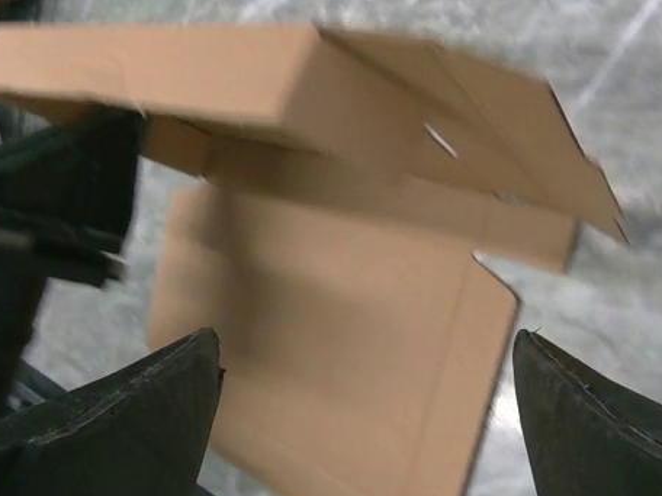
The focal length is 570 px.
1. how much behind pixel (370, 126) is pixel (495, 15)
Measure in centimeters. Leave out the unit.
9.7
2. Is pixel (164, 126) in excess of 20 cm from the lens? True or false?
True.
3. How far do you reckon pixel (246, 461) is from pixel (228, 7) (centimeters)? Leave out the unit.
28.9
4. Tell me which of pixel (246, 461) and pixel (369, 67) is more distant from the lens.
pixel (246, 461)
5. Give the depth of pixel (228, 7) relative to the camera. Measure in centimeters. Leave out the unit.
38.9
